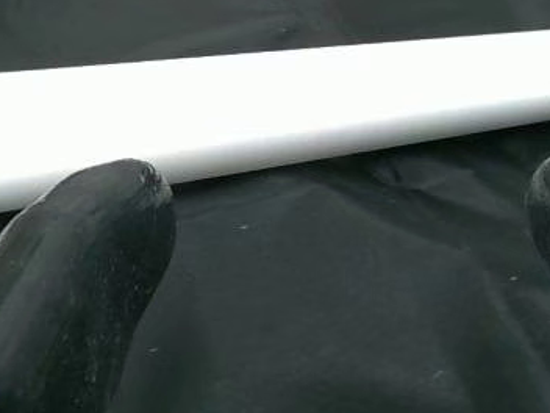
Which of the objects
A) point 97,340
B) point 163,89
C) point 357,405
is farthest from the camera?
point 163,89

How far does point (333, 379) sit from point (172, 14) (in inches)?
7.93

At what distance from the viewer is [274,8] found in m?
0.292

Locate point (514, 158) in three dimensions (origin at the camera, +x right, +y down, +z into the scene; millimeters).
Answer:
(80, -16, 209)

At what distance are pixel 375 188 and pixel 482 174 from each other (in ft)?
0.119

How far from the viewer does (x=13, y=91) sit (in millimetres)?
176

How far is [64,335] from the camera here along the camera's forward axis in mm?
67

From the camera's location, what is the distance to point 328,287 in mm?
167

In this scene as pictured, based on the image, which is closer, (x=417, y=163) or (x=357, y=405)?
(x=357, y=405)

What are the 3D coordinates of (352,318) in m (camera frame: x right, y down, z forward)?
(0.019, 0.027, 0.160)

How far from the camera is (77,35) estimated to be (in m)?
0.277

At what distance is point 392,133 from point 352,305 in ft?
0.218

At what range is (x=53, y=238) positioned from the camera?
0.239 feet

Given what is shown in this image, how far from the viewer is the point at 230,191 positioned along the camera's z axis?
0.193 meters

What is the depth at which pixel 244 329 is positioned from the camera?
0.157 m

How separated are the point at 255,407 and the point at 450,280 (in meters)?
0.062

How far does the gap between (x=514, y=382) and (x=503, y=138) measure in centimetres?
9.7

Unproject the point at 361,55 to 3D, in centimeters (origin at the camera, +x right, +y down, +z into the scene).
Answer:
(2.8, -4.8, 20.0)

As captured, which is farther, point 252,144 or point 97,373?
point 252,144

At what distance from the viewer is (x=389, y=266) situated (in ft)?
0.567

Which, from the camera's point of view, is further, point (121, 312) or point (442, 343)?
point (442, 343)

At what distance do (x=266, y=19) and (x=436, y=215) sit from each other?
5.47 inches

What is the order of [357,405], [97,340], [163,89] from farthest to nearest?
[163,89], [357,405], [97,340]
